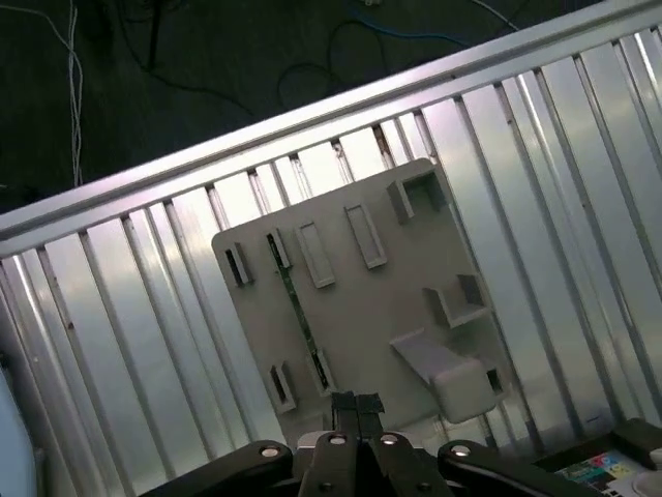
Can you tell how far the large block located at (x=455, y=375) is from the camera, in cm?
Somewhere near 22.0 cm.
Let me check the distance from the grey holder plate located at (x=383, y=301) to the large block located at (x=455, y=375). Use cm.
I get 13.8 cm.
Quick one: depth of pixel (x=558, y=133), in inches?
It's about 14.6 in away.
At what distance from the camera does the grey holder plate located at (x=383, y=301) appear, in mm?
That's 354 mm.
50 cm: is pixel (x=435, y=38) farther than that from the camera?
Yes
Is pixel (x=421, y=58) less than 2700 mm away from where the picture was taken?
Yes
